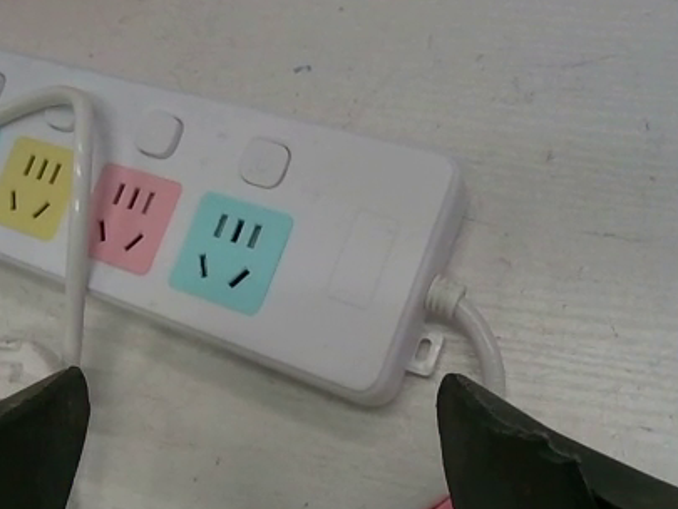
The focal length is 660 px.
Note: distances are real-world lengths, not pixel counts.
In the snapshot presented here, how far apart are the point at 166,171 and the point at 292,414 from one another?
0.093 meters

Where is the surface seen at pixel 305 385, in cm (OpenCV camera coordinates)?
(-1.2, 4.5, 22.2)

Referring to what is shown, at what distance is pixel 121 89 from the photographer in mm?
236

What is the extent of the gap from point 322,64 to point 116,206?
94 mm

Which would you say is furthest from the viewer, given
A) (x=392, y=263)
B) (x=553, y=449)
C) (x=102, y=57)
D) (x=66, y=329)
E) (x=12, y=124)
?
(x=102, y=57)

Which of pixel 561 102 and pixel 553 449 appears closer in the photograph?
pixel 553 449

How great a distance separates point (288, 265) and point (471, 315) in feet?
0.189

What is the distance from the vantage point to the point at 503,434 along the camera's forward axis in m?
0.107

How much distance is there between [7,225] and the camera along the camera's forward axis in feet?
0.761

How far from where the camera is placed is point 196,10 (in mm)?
276

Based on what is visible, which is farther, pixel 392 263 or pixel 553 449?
pixel 392 263

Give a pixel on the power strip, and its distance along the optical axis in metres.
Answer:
(362, 265), 0.197 metres

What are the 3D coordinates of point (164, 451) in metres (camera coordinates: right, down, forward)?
(-0.062, 0.070, 0.226)

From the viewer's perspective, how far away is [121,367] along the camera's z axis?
239mm

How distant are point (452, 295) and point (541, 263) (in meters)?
0.035

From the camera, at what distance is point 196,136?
0.223m

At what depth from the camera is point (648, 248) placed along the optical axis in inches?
8.27

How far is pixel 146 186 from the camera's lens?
0.222 meters
